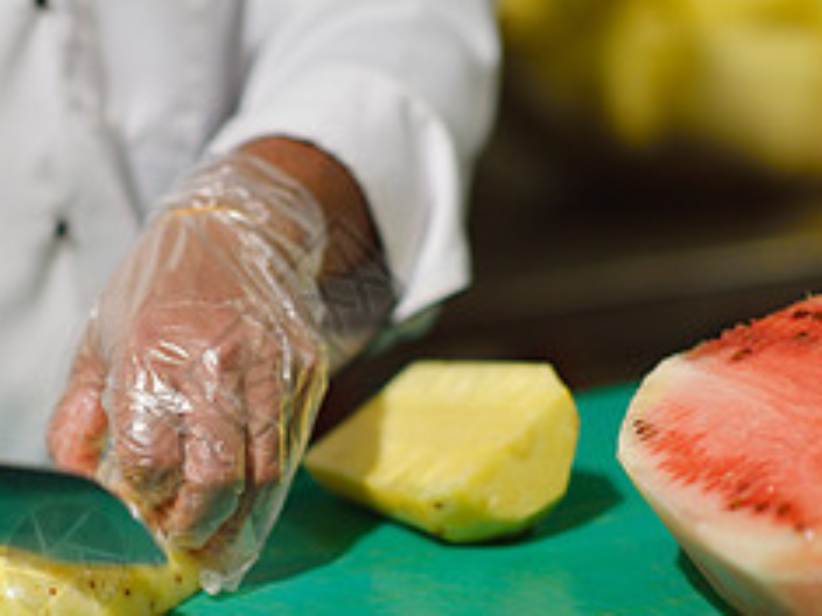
Before the grasp: does the transparent plastic glove located at (x=204, y=365) fit within a 6 centimetres grip aperture? Write 1 for yes and 0 for no.
0
Find the distance between the peeled pineapple chunk located at (x=33, y=603) and the transparent plastic glove located at (x=204, y=365). Roughly is fine.
12 centimetres.
